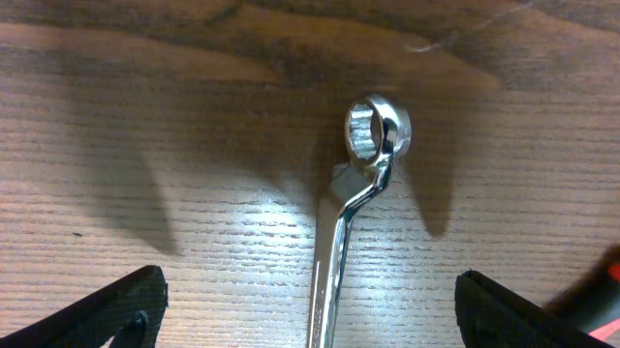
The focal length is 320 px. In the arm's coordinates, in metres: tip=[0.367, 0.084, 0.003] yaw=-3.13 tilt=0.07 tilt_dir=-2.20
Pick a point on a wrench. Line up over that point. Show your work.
Wrench: pixel (338, 232)
Going straight down, the gripper lands at: (307, 255)
Gap right in the picture ≈ 0.010 m
Gap up in the picture ≈ 0.011 m
Picture right, in the arm's axes = (cos(yaw), sin(yaw)) = (cos(-3.13), sin(-3.13)) = (-1.000, -0.012)
Picture up, in the arm's axes = (-sin(yaw), cos(yaw)) = (0.012, -1.000)
Move = gap right × picture right + gap up × picture up = 0.010 × (-1.000, -0.012) + 0.011 × (0.012, -1.000) = (-0.010, -0.011) m
Target = tip + move = (0.367, 0.084) + (-0.010, -0.011) = (0.357, 0.073) m
Length of the move = √((-0.010)² + (-0.011)²) = 0.015 m
Lined up already (within 0.02 m)? 0.015 < 0.02, so yes
